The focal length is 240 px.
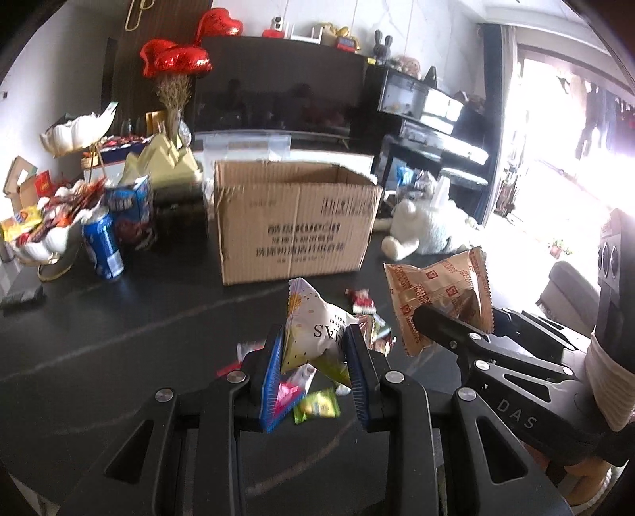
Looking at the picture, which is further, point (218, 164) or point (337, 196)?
point (218, 164)

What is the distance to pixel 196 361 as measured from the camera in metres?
0.247

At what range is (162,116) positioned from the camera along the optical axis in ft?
3.625

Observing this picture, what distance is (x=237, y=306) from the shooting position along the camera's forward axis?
325 mm

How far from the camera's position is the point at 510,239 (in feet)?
6.651

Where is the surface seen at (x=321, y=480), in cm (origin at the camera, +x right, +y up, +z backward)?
(0.7, -19.8, -16.6)

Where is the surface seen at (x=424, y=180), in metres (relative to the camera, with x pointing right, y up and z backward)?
(0.332, 0.270, -0.650)

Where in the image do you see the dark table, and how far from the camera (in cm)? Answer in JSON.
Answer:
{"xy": [119, 326], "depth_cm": 25.1}

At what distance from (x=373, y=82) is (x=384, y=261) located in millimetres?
1686

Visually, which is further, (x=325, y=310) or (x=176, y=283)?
(x=176, y=283)

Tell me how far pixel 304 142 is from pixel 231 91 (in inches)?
25.08

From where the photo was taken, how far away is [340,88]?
1.401m

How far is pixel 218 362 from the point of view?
252 millimetres

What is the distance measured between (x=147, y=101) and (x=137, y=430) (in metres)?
1.861

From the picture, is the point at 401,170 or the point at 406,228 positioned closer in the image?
the point at 406,228

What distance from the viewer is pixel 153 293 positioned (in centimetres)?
31.0

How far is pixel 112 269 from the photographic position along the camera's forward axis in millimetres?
296

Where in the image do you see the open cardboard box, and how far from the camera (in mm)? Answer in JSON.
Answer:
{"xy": [296, 222], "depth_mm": 315}

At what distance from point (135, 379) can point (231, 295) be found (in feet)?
0.600
